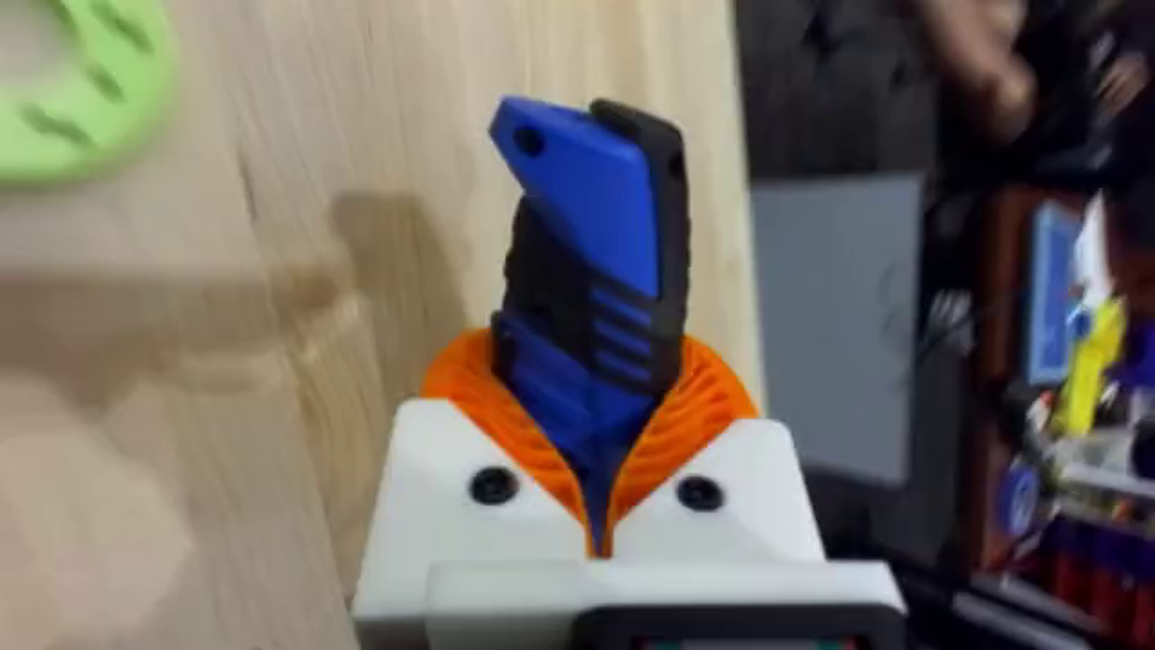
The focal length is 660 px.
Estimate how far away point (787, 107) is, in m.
1.981
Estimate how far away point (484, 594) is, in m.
0.093
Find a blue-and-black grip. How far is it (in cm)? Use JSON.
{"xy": [587, 271], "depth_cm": 14.7}
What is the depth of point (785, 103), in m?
1.973
